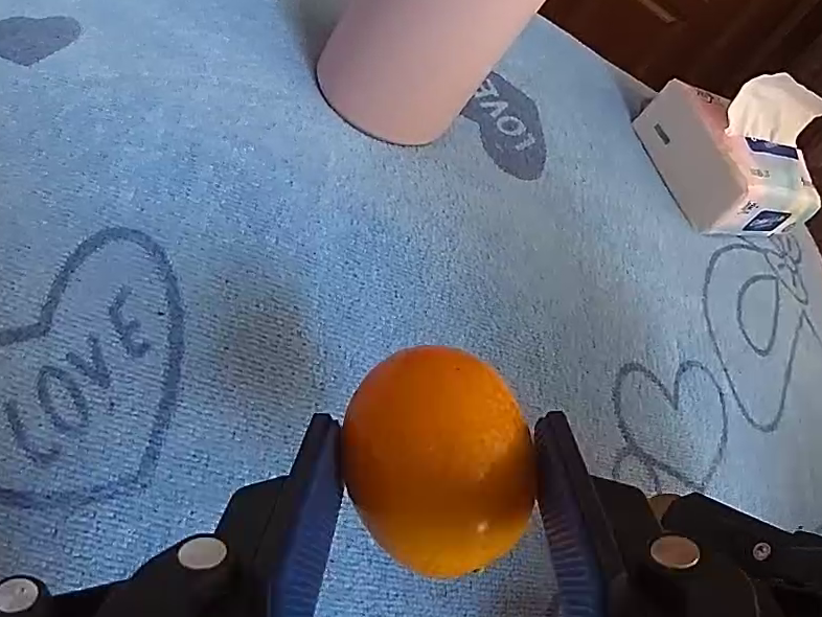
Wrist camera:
After a left-right flip of the image, is the large orange at (435, 446) to the left or right of the tissue pack? right
If the tissue pack were pushed sideways toward the image's nearest edge, would it go left or right? right
Would the lens need a longer focus distance for the large orange at (435, 446) than for the tissue pack? no
Would the tissue pack need a longer hook than the large orange at (435, 446) to pull it in to the camera? yes
Starting a slow downward pan at the top of the picture, which would a viewer see before the other: the large orange at (435, 446) or the tissue pack? the tissue pack
